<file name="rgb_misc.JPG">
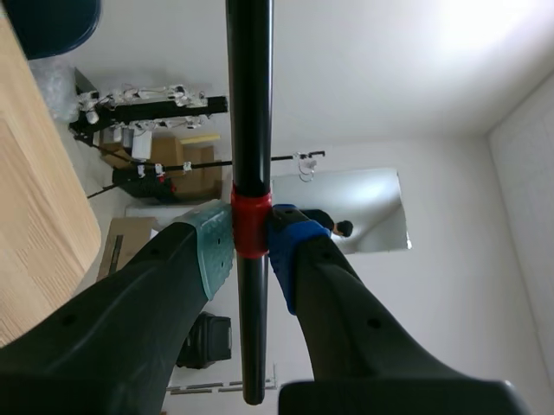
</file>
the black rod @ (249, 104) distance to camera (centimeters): 10
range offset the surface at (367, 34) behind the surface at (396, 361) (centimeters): 150
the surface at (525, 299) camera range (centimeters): 235
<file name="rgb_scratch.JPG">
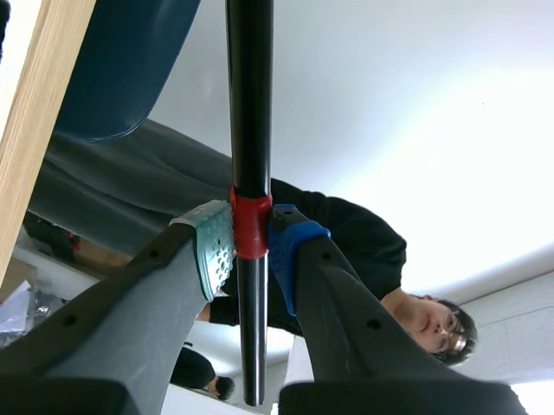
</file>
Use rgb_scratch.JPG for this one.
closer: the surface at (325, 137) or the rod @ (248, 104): rod @ (248, 104)
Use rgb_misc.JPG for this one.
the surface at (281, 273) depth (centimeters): 11
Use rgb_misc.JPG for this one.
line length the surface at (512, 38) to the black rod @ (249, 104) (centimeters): 207
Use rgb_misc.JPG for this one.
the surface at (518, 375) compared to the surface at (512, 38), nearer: surface at (512, 38)
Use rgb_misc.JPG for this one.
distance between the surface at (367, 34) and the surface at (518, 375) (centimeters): 240
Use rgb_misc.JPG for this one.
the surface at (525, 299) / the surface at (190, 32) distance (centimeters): 270
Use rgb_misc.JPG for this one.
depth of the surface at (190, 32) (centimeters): 150
